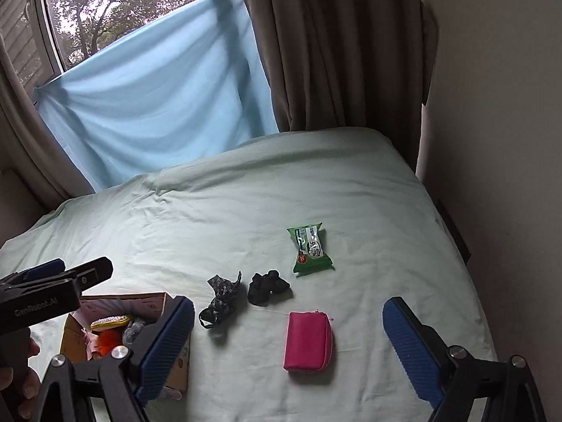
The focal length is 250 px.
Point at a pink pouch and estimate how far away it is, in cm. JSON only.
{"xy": [309, 340], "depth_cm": 33.9}
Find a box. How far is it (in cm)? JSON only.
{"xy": [147, 305], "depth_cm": 39.3}
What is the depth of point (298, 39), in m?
0.537
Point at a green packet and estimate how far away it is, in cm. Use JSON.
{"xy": [311, 258], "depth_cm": 44.4}
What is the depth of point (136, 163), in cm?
100.1
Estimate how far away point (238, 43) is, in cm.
69.2
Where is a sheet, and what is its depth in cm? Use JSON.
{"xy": [172, 228], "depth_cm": 60.4}
